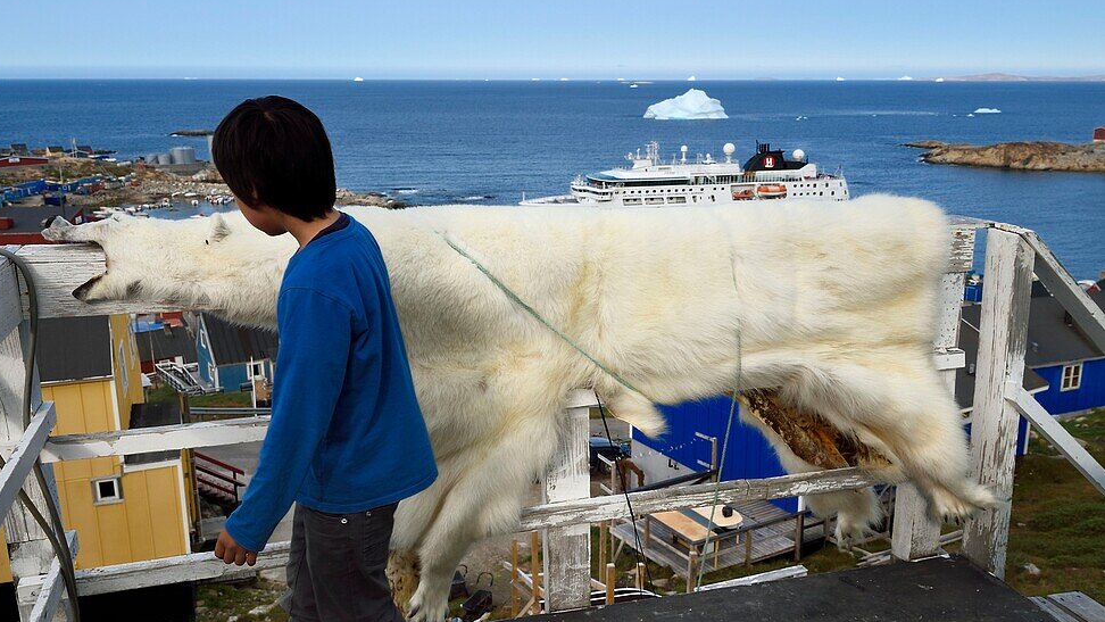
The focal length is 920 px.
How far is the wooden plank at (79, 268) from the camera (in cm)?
220.9
